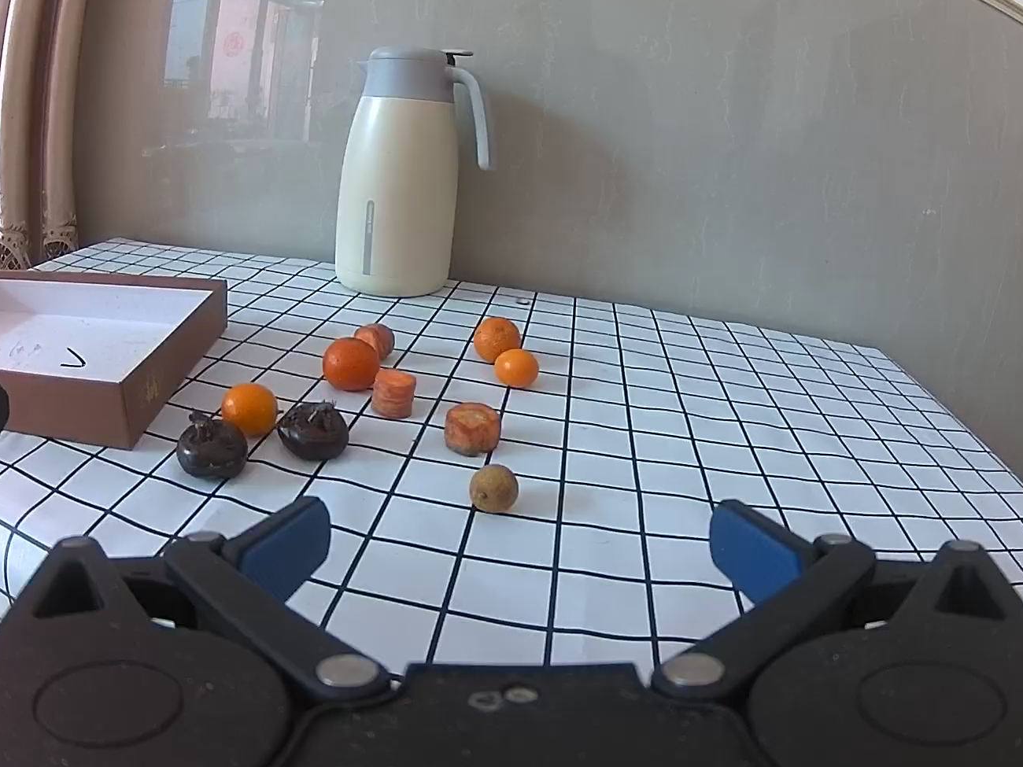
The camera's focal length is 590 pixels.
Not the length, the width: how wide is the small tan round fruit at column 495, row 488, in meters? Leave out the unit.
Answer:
0.027
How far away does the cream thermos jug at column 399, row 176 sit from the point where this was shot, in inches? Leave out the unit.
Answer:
23.0
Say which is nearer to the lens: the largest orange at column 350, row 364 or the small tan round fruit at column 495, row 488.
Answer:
small tan round fruit
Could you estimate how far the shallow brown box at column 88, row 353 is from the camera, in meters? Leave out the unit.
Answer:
0.403
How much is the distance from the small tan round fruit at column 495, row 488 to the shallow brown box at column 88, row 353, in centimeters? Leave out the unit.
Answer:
37.8
